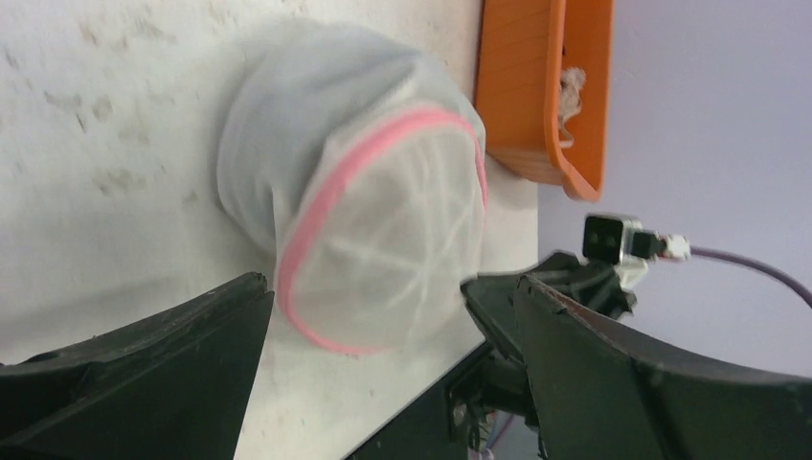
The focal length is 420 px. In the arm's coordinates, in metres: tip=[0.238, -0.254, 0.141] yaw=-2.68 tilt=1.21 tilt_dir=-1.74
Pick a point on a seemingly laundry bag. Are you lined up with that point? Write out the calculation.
Seemingly laundry bag: at (353, 189)
Going straight down, the gripper lands at: (291, 272)
Error right in the picture: about 0.009 m
Error up in the picture: about 0.034 m
Picture right, in the arm's axes = (cos(yaw), sin(yaw)) = (cos(-2.68), sin(-2.68)) = (-0.895, -0.445)
Picture up, in the arm's axes = (-sin(yaw), cos(yaw)) = (0.445, -0.895)
Move = error right * picture right + error up * picture up = 0.009 * (-0.895, -0.445) + 0.034 * (0.445, -0.895) = (0.007, -0.034) m
Goal = tip + move = (0.238, -0.254) + (0.007, -0.034) = (0.245, -0.288) m
Distance to move = sqrt(0.007^2 + (-0.034)^2) = 0.035 m
Lined up (within 0.02 m)? 0.035 >= 0.02, so no
